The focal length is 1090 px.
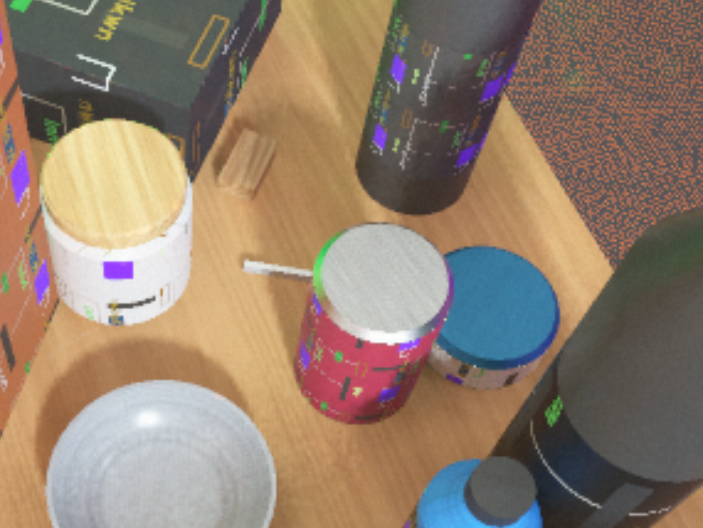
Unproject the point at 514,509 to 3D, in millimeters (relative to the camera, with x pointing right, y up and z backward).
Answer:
(73, -111, -496)

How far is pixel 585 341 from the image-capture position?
18.59 inches

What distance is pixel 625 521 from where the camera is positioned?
529 millimetres

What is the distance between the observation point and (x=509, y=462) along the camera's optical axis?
0.51 m

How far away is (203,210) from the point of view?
2.339 ft

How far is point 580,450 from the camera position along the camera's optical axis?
49.5 centimetres

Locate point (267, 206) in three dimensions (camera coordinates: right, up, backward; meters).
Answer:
(-0.055, 0.038, -0.722)

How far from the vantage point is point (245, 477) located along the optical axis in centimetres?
60.5

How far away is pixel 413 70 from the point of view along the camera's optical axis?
0.63 m

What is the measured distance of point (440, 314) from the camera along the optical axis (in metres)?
0.57

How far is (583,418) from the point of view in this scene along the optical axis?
483 mm
